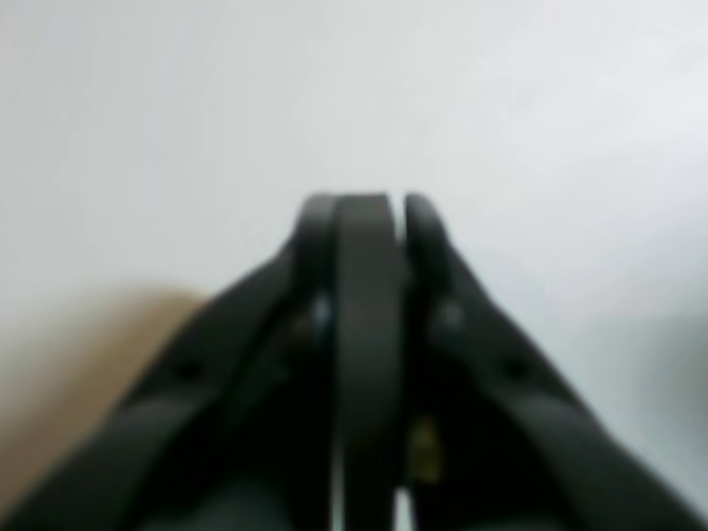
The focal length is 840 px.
which one closer to camera, point (252, 241) or point (387, 319)?
Point (387, 319)

which one closer to camera, point (492, 527) or point (214, 102)?
Point (492, 527)

please estimate depth for point (502, 226)
16.0 centimetres

Camera-to-point (40, 333) range?
16.1 centimetres

Depth of point (22, 60) from the viewer?
16.0 centimetres

